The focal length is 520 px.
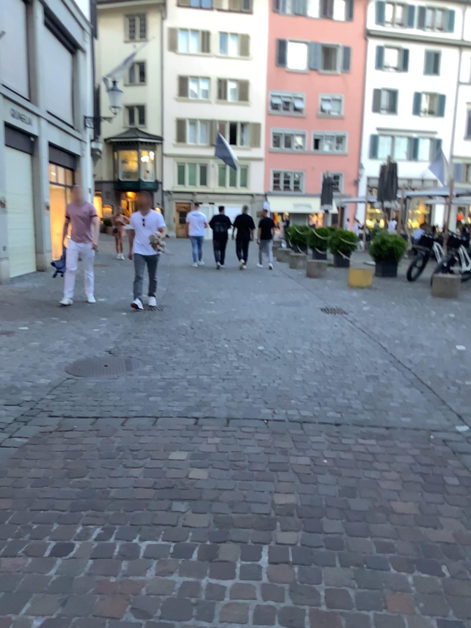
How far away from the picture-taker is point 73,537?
7.00 feet

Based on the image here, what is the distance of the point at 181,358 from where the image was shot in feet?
16.0

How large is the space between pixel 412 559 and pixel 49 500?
161 centimetres

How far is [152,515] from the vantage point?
228cm

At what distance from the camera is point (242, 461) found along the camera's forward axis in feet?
9.19

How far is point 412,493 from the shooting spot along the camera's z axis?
8.16ft

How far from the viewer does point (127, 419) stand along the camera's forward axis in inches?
134

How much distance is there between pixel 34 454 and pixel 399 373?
3018 mm

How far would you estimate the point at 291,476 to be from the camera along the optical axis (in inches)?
104

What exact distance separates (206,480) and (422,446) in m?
1.31

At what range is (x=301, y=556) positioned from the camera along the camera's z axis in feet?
6.55

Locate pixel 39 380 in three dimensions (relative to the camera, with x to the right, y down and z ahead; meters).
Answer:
(-1.61, 0.60, 4.27)

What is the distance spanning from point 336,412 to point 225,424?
792 millimetres

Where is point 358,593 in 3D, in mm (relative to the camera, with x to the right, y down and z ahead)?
(432, 1002, 1811)

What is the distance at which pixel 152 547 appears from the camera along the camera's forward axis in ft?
6.74

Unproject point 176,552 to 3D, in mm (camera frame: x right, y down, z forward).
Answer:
(-226, 955, 2020)
